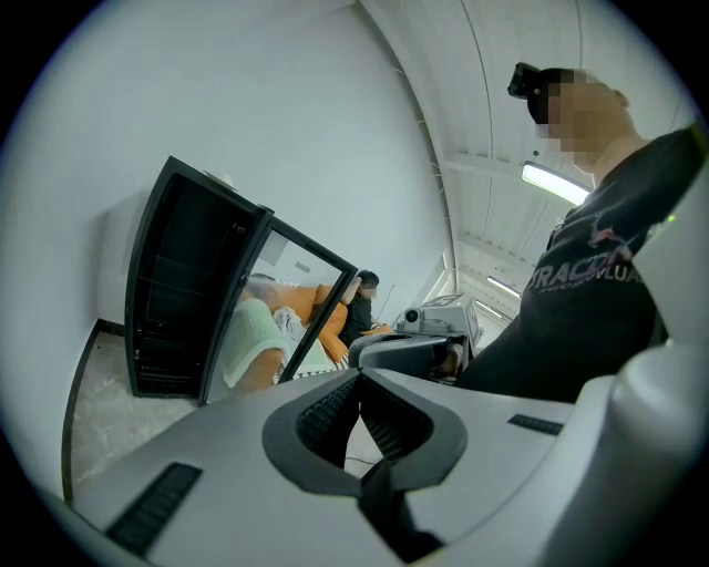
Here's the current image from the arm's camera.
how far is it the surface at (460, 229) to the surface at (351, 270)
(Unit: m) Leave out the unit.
3.22

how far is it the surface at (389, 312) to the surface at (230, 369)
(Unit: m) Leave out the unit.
2.42

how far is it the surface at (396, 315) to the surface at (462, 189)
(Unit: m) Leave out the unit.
2.31

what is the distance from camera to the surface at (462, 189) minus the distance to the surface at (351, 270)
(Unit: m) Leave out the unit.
1.43

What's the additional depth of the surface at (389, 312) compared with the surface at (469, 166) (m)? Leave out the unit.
1.33

